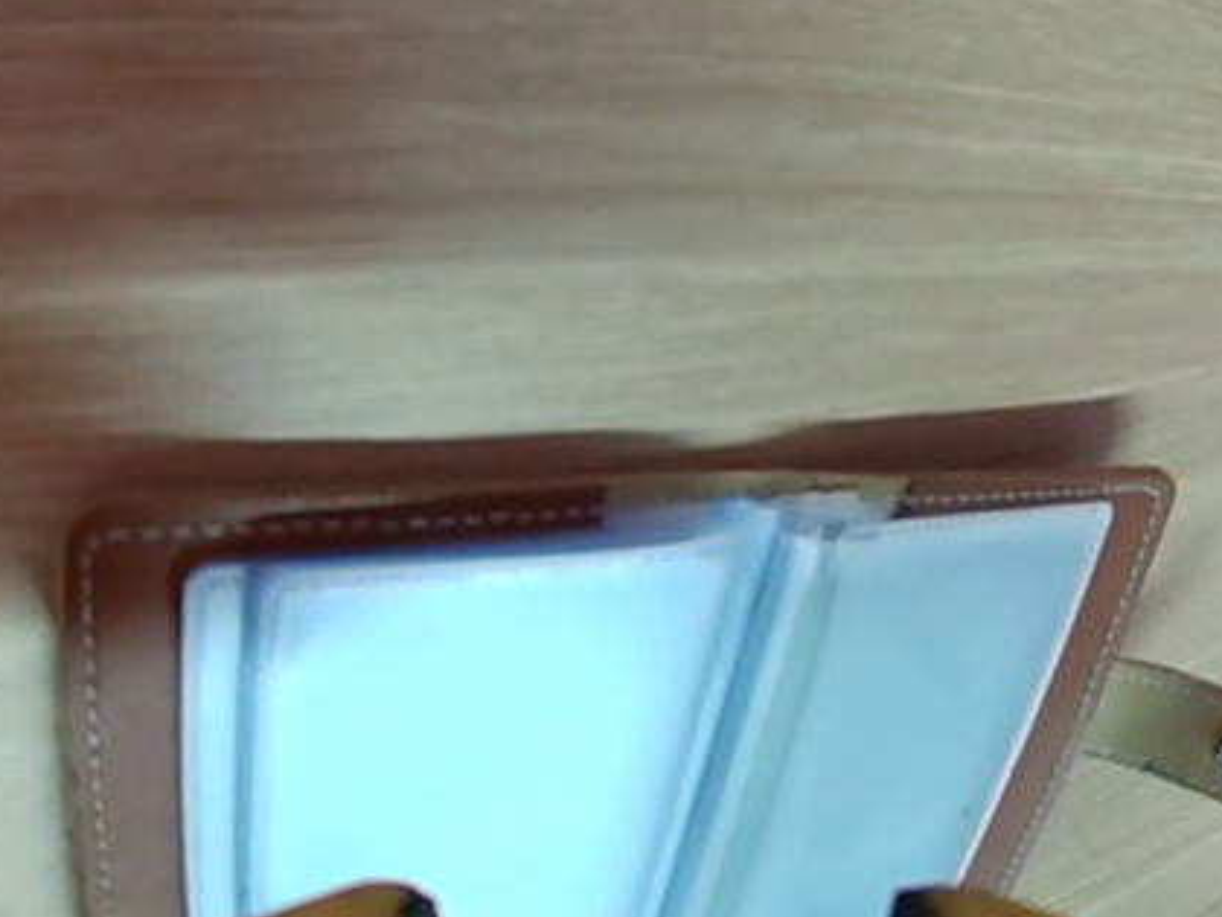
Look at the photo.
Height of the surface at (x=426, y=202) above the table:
0.0 in.
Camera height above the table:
4.1 in.
